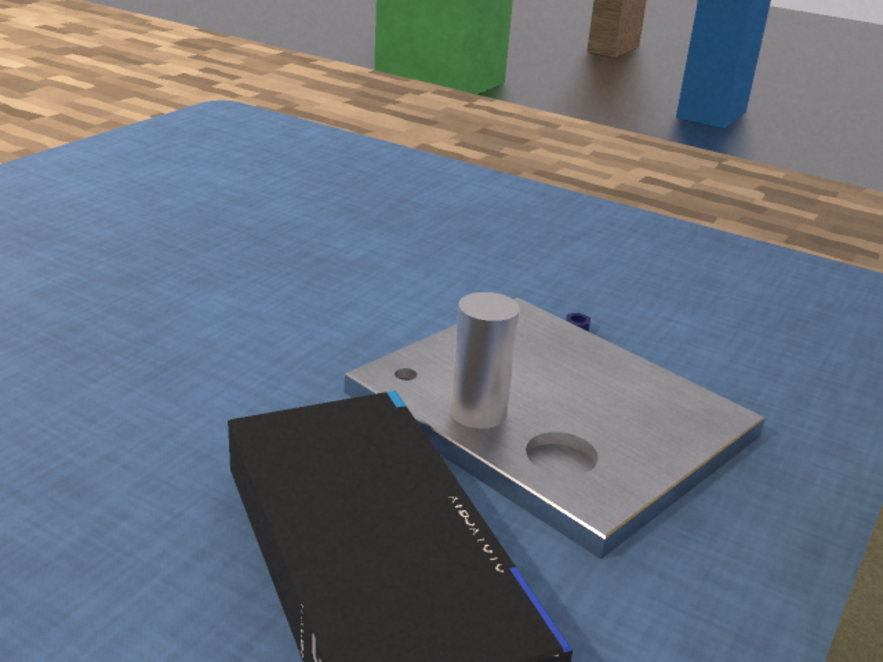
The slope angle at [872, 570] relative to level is 90°.
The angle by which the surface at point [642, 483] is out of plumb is 90°.
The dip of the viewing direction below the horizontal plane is 29°.
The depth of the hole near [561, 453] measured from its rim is 0.5cm.
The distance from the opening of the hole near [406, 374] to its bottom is 0.4cm.
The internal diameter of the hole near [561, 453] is 2.3cm.
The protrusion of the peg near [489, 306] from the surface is 4.0cm.
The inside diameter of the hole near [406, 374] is 0.8cm.
